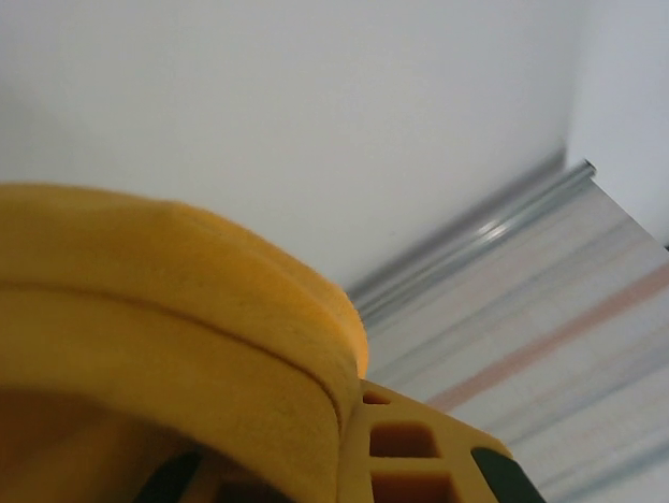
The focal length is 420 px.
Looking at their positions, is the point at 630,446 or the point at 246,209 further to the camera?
the point at 630,446

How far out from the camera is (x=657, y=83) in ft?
2.713

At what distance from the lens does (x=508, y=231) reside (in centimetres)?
91.2

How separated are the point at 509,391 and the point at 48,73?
858 mm

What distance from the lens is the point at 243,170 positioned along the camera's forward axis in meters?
0.593

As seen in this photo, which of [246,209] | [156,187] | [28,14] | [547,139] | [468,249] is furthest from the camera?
[468,249]

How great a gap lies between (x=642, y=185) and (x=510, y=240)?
0.601 meters

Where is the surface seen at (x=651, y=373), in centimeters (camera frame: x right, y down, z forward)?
(54.6, 21.0, 72.5)

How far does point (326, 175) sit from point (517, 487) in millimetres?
634

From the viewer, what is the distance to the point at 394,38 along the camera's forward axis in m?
0.524

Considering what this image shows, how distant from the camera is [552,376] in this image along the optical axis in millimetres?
783

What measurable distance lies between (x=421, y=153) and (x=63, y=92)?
1.714ft

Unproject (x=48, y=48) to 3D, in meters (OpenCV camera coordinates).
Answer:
(-0.271, -0.192, 0.386)

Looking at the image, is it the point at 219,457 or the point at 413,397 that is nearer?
the point at 219,457

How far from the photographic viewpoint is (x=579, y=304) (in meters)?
0.807

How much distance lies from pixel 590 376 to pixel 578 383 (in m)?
0.023

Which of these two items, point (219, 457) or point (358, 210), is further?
point (358, 210)

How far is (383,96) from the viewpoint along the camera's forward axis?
59.1 cm

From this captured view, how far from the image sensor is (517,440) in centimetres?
77.0

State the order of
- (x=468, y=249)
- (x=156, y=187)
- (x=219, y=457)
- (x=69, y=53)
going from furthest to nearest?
(x=468, y=249) → (x=156, y=187) → (x=69, y=53) → (x=219, y=457)

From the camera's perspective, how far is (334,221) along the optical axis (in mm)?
773

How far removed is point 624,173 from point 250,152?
1021 mm

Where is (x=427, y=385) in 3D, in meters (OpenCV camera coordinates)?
(0.193, 0.276, 0.869)
